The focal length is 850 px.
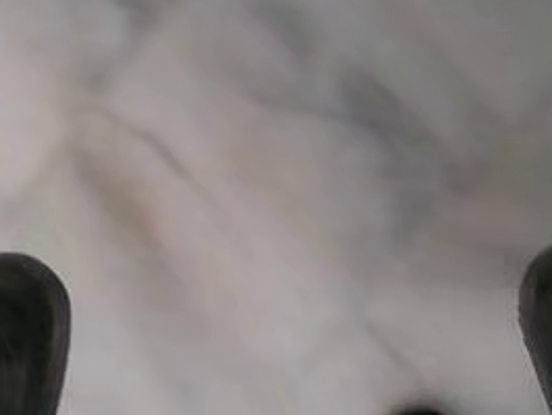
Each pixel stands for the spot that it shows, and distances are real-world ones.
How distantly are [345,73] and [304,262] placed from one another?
162mm

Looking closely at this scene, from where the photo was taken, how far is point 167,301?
67.3 cm

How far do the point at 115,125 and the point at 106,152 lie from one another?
0.079ft

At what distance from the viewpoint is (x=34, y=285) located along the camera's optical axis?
0.09 metres

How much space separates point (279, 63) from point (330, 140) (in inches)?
3.21

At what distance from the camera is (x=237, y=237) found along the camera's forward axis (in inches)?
26.61

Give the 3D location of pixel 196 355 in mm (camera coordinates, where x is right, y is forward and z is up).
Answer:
(-63, 664, -118)

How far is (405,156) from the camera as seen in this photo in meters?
0.68

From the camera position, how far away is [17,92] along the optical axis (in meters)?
0.73

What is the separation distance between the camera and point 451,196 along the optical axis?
0.67 metres

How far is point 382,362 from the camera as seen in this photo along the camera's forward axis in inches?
25.57

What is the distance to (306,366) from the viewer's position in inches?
25.76

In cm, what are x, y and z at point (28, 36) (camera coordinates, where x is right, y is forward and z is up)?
(-22.0, 75.1, 15.2)

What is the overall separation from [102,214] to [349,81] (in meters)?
0.23

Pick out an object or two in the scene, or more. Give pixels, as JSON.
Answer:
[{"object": "marble floor", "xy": [198, 111]}]
